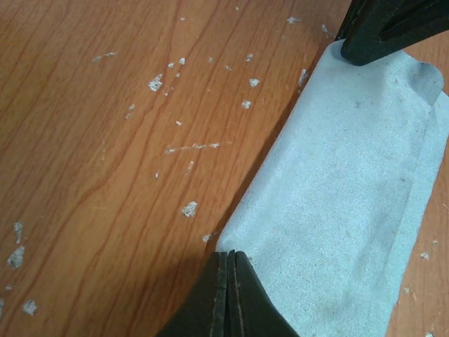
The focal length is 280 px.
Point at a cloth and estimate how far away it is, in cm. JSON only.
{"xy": [325, 221], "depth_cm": 10.8}
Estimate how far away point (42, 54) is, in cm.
11.4
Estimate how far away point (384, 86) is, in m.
0.13
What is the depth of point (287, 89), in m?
0.13
